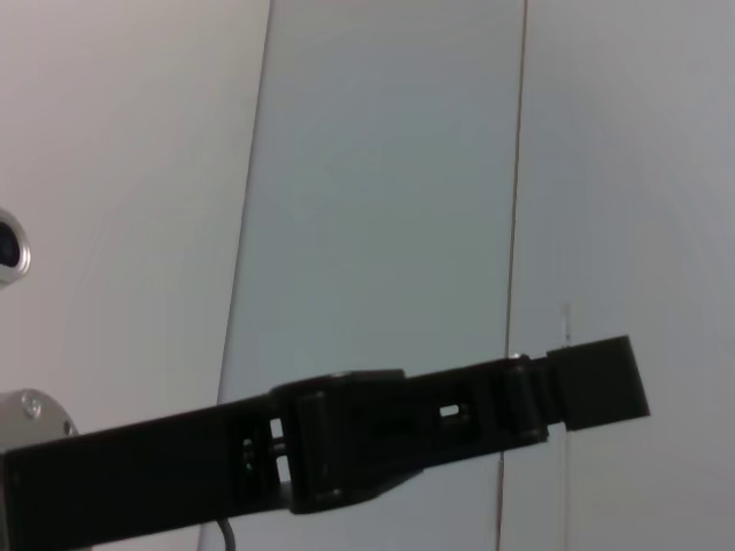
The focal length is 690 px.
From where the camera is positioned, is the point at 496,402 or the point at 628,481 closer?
the point at 496,402

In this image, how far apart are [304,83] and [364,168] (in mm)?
168

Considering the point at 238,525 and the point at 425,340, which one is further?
the point at 238,525

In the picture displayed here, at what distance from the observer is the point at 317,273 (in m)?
0.730

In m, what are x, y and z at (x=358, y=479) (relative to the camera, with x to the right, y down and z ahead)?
(-0.003, 0.038, 0.133)

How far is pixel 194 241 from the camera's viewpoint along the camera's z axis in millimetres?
790

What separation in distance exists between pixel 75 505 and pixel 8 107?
0.608 meters

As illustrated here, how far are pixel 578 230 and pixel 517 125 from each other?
4.56 inches

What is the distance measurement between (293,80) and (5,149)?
1.067ft

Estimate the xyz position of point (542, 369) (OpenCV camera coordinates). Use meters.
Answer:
(0.035, 0.019, 0.148)

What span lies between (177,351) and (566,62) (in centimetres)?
49.6

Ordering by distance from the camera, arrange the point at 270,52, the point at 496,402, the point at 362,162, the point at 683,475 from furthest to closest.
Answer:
the point at 270,52, the point at 362,162, the point at 683,475, the point at 496,402

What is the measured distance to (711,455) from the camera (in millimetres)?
437

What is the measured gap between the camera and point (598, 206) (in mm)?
525

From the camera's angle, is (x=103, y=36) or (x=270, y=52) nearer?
(x=103, y=36)

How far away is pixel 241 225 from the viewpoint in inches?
33.15

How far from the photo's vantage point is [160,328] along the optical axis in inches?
29.77

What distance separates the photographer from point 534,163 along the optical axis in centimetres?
57.2

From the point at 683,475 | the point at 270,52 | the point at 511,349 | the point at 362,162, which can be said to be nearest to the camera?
the point at 683,475

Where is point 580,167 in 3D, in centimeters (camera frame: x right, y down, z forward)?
(15.9, -8.6, 54.2)

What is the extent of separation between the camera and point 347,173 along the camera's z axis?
2.396 ft

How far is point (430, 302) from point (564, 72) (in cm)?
22.1

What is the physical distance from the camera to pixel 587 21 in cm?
56.5
